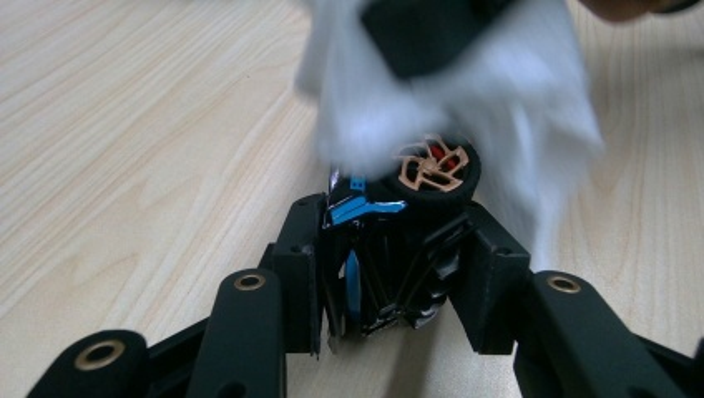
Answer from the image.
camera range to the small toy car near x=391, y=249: 8.2cm.
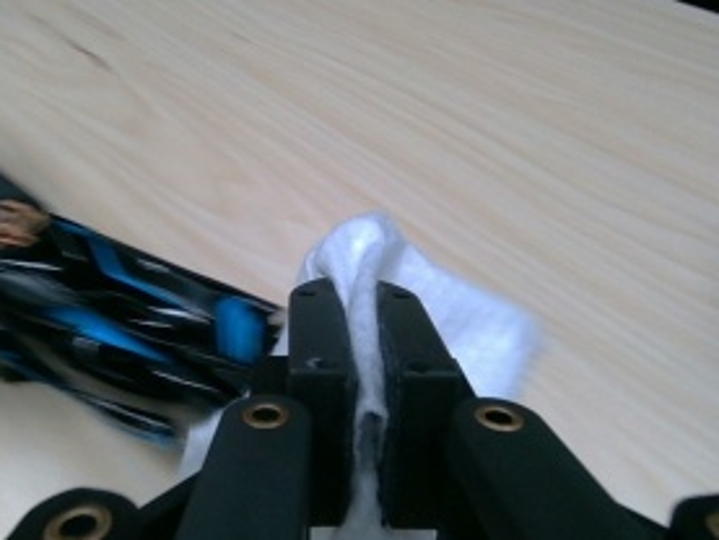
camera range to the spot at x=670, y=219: 26.5cm.
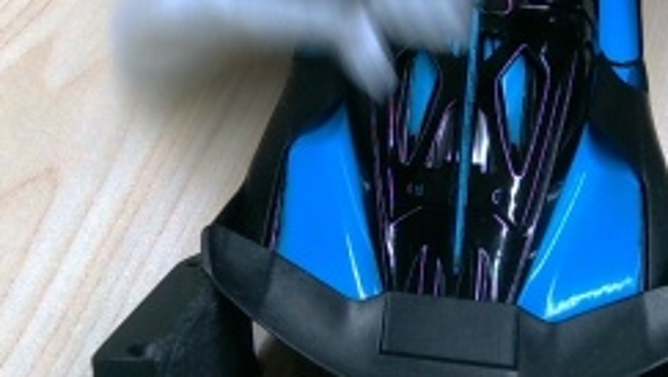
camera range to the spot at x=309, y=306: 6.9cm.
